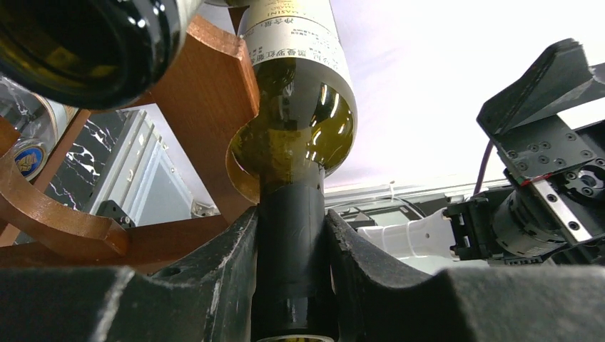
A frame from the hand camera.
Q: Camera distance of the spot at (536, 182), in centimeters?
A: 20.5 cm, roughly.
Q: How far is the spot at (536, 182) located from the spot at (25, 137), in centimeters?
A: 35.5 cm
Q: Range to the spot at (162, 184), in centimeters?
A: Estimated at 57.0 cm.
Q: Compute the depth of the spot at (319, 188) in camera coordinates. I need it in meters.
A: Somewhere near 0.132 m.
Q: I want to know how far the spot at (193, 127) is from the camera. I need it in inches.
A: Its depth is about 5.0 in.
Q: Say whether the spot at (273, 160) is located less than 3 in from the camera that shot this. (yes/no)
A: No.
